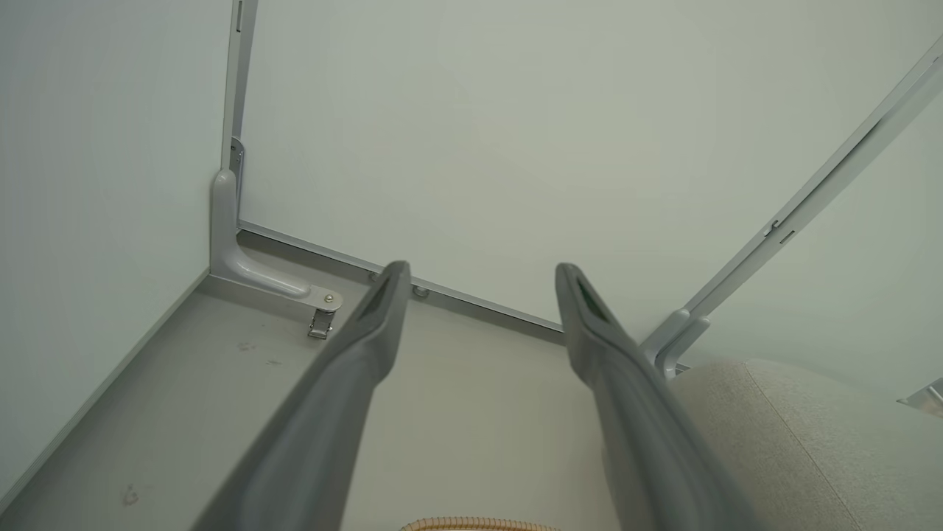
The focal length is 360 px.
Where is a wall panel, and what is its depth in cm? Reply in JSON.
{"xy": [471, 133], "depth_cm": 58.7}
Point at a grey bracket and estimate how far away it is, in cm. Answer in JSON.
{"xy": [258, 271], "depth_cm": 57.9}
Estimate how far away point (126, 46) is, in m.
0.266
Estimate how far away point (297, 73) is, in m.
0.528
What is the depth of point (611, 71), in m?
0.535
